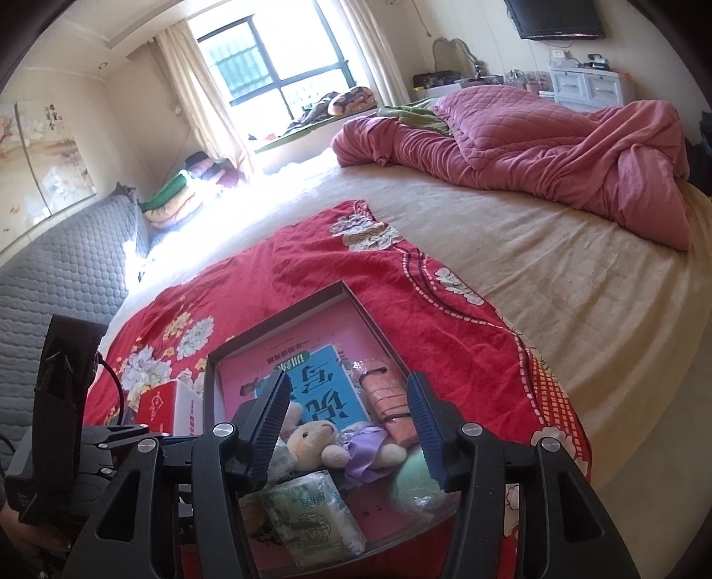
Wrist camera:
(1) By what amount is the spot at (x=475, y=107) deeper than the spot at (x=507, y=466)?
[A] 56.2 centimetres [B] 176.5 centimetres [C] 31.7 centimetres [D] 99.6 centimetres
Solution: [A]
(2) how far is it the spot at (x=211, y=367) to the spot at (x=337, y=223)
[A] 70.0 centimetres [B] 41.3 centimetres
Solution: [B]
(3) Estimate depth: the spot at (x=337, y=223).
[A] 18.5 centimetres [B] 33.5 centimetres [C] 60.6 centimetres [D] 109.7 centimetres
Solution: [C]
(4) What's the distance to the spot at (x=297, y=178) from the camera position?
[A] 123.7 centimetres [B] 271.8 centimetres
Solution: [A]
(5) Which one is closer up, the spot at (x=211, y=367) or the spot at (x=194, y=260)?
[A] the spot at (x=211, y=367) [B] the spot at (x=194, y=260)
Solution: [A]
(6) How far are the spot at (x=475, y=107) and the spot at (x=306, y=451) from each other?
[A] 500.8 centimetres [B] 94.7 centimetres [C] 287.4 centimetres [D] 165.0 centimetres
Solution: [B]
